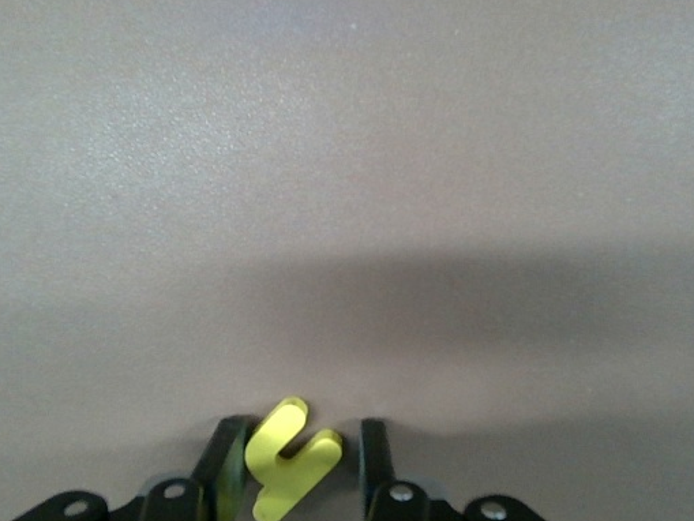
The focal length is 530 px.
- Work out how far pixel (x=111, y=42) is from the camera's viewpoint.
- 6.0 inches.
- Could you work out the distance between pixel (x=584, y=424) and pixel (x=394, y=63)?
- 4.8 inches.
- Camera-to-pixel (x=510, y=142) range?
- 6.0 inches.
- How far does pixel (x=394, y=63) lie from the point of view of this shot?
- 5.9 inches.
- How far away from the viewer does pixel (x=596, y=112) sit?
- 6.0 inches.
